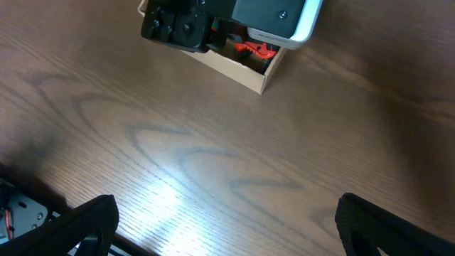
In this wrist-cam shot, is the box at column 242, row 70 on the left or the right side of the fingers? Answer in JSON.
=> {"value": "right"}
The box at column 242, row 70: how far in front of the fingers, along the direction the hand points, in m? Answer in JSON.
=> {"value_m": 0.225}
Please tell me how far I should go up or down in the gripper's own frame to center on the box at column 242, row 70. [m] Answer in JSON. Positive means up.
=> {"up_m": 0.015}
